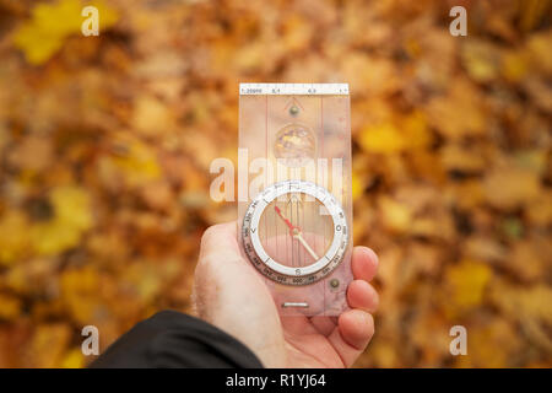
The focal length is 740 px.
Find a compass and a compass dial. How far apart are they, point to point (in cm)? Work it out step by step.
Compass: pixel (297, 194), depth ≈ 37.9 cm
Compass dial: pixel (295, 232), depth ≈ 37.8 cm
Gap in the image plane ≈ 1.9 cm
Depth gap = 37.9 − 37.8 = 0.1 cm
Straight-line distance = √(gap in the image plane² + depth gap²) = √(1.9² + 0.1²) = 1.9 cm
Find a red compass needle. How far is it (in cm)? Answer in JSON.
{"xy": [296, 233], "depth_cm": 37.8}
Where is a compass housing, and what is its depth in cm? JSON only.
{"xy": [282, 268], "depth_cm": 37.2}
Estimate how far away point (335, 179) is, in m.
0.380
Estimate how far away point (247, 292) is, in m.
0.355
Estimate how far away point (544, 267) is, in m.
0.456
